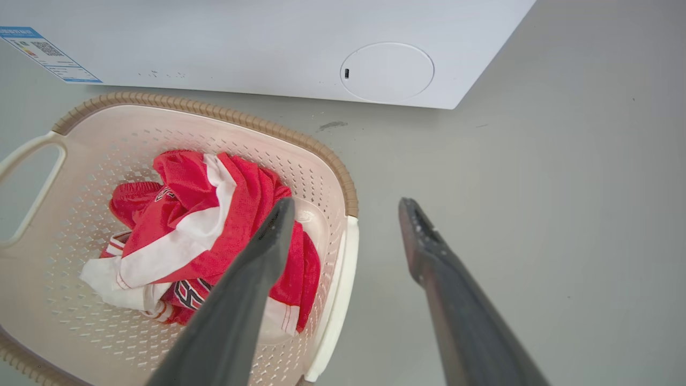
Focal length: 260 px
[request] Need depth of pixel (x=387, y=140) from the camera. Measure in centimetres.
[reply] 40.9cm.
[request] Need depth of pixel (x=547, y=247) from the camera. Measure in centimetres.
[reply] 35.9cm.
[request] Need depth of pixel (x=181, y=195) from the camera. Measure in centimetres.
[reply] 26.7cm.
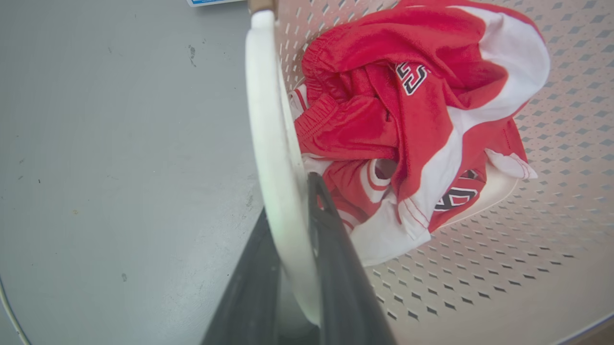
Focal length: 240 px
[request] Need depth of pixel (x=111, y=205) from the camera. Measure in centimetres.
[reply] 40.2cm.
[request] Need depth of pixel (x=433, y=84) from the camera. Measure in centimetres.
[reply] 15.8cm.
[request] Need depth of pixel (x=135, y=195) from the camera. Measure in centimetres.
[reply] 40.7cm.
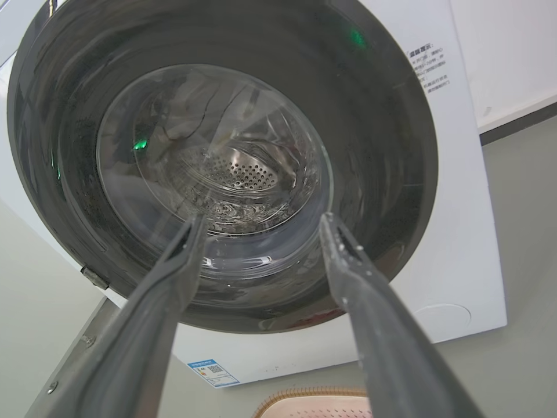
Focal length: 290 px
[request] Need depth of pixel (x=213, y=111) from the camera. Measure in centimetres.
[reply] 34.4cm.
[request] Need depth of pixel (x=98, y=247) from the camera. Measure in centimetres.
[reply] 39.9cm.
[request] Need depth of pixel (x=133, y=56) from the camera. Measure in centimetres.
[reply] 26.8cm.
